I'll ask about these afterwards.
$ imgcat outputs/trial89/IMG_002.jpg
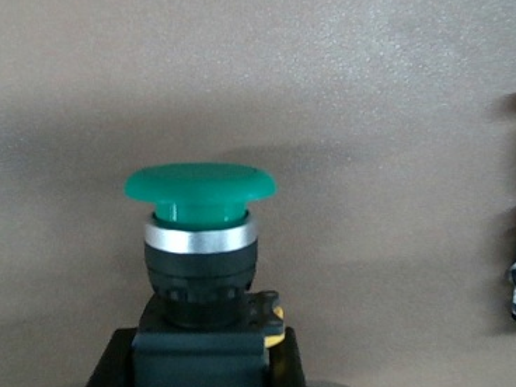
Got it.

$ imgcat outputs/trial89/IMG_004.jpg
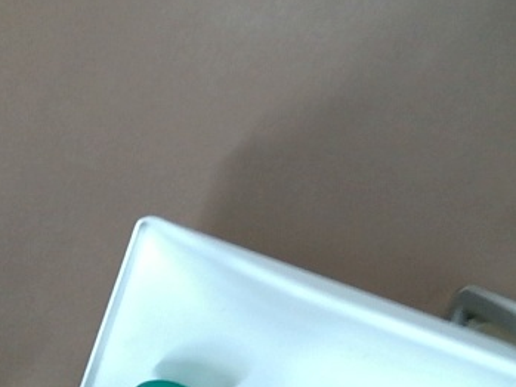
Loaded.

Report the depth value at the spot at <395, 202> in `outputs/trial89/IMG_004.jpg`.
13.9 in.

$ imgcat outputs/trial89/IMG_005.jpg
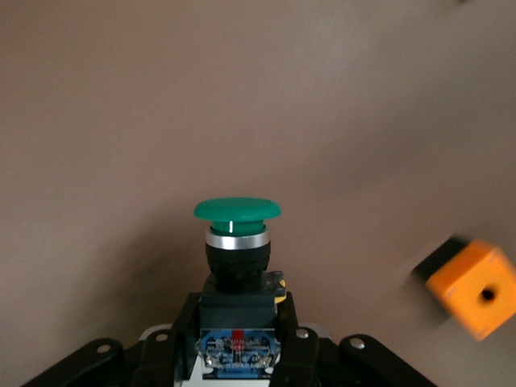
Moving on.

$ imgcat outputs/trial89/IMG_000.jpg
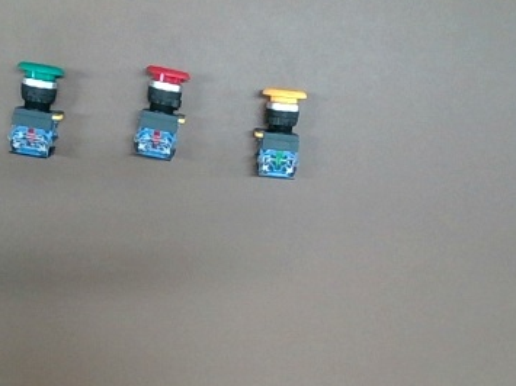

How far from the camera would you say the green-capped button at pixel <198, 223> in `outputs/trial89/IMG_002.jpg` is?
5.1 in.

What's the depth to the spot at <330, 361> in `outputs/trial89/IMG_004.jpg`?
10.9 in.

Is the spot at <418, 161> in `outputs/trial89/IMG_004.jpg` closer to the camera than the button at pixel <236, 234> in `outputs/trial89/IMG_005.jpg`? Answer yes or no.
No.

